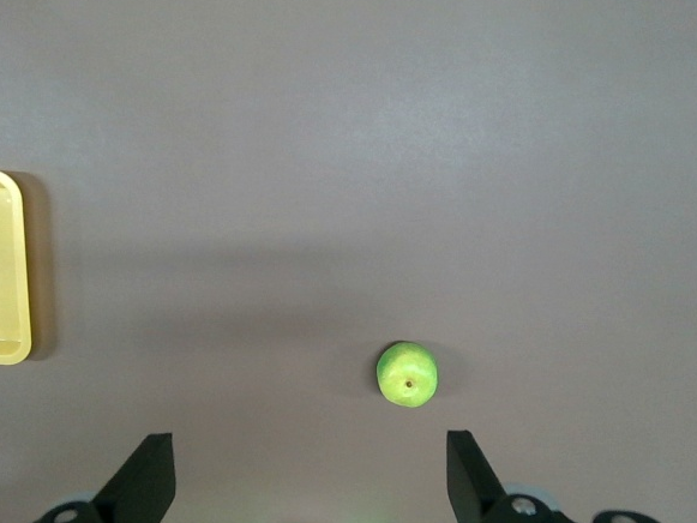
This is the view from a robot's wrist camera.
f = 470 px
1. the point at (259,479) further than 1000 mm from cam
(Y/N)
N.
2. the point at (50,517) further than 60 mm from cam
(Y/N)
Y.
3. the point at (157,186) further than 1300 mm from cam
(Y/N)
N.
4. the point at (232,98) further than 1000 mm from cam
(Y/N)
N.
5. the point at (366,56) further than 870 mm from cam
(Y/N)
N.
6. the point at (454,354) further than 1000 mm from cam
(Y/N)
N.
